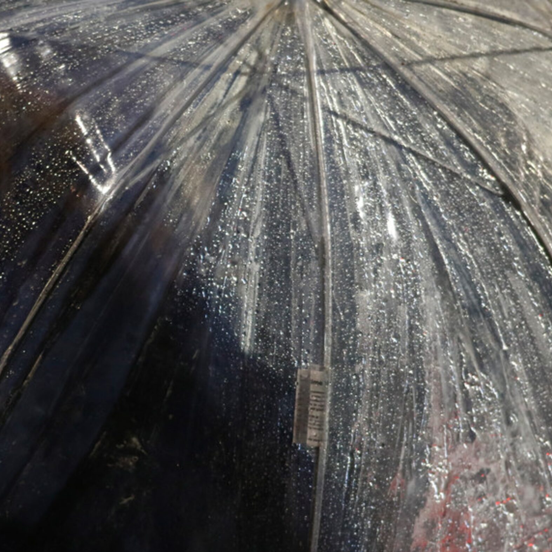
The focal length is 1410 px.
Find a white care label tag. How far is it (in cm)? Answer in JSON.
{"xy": [311, 407], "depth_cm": 100.7}
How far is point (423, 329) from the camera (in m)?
1.018
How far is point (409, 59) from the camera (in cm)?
105.6
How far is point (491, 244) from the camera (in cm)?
103.4
